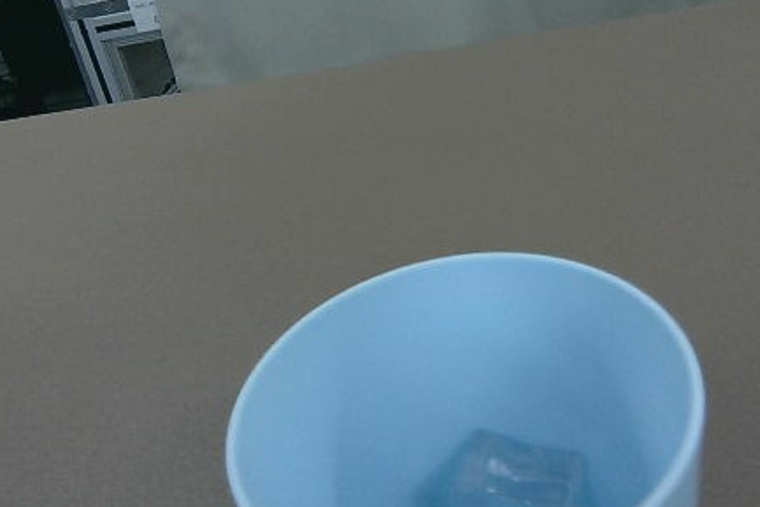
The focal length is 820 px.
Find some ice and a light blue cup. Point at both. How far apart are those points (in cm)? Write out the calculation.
Ice: pixel (515, 488), depth ≈ 16.8 cm
Light blue cup: pixel (543, 351), depth ≈ 16.9 cm
Gap across the image ≈ 2.8 cm
Depth gap = 16.9 − 16.8 = 0.1 cm
Straight-line distance = √(gap across the image² + depth gap²) = √(2.8² + 0.1²) = 2.8 cm
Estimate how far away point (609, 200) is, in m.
0.34
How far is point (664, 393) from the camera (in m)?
0.15
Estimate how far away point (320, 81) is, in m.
0.55
